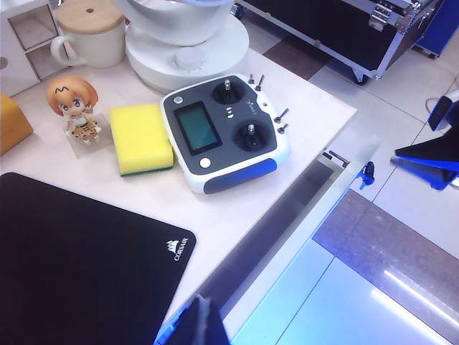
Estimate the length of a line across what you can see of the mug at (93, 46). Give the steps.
Real size: about 11.2 cm
Edge pixels: (51, 53), (124, 42)
Apparent size = sqrt((124 - 51)^2 + (53 - 42)^2) = 74 px
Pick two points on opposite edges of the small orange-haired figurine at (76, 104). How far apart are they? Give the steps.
Real size: about 9.3 cm
Edge pixels: (60, 78), (97, 139)
Apparent size = sqrt((97 - 60)^2 + (139 - 78)^2) = 71 px
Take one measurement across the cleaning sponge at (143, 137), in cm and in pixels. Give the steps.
Real size: about 6.8 cm
Edge pixels: (114, 142), (166, 134)
Apparent size = sqrt((166 - 114)^2 + (142 - 134)^2) = 53 px
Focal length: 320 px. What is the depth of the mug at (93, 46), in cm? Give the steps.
Depth = focal length * real size / apparent size = 320 * 11.2 / 74 = 48.4 cm
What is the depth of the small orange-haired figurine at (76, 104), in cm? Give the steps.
Depth = focal length * real size / apparent size = 320 * 9.3 / 71 = 41.9 cm
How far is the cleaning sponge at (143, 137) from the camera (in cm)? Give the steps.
Depth = focal length * real size / apparent size = 320 * 6.8 / 53 = 41.1 cm
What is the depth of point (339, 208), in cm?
133.8
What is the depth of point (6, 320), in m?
0.33
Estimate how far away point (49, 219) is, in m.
0.40
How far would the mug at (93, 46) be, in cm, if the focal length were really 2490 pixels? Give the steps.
Depth = focal length * real size / apparent size = 2490 * 11.2 / 74 = 376.9 cm
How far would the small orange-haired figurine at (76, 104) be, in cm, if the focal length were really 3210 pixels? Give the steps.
Depth = focal length * real size / apparent size = 3210 * 9.3 / 71 = 420.5 cm
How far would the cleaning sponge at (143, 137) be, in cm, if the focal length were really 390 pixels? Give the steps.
Depth = focal length * real size / apparent size = 390 * 6.8 / 53 = 50.0 cm
